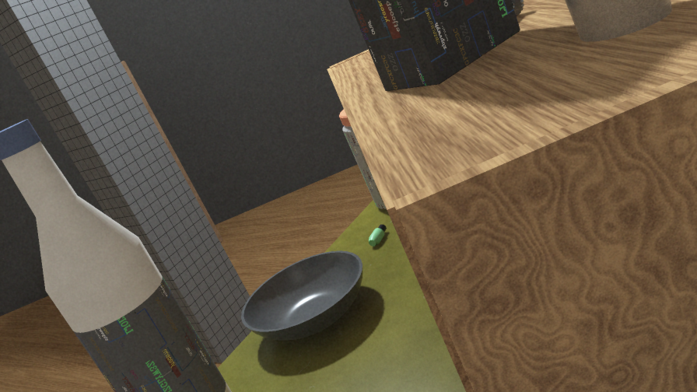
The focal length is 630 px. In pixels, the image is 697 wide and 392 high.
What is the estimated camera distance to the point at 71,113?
176.7 centimetres

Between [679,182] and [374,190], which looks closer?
[679,182]

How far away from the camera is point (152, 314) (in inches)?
18.52

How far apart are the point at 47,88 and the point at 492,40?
1639 millimetres

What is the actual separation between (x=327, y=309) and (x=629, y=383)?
0.325 m

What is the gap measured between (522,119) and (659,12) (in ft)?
0.389

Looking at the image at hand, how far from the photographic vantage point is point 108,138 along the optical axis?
183.6 centimetres

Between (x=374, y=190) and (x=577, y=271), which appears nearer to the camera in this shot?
(x=577, y=271)

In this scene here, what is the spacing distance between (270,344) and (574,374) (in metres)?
0.402

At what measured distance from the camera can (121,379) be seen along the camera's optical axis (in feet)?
1.552

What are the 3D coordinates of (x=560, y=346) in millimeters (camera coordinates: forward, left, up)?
(286, -97, -69)

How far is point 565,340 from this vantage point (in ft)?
0.935

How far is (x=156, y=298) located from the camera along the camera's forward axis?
0.476 m

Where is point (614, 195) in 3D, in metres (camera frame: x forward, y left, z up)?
(0.263, -0.112, 0.000)

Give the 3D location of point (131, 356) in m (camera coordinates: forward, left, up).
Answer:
(0.466, 0.161, -0.119)

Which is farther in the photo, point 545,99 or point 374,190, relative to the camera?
point 374,190

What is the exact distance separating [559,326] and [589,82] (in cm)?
11.7

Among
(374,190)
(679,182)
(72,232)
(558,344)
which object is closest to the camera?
(679,182)

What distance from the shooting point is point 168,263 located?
76.69 inches

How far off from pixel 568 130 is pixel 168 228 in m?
1.830

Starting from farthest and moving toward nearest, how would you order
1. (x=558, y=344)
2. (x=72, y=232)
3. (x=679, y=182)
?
(x=72, y=232)
(x=558, y=344)
(x=679, y=182)

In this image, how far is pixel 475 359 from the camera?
0.932 ft

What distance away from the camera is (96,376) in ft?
7.771
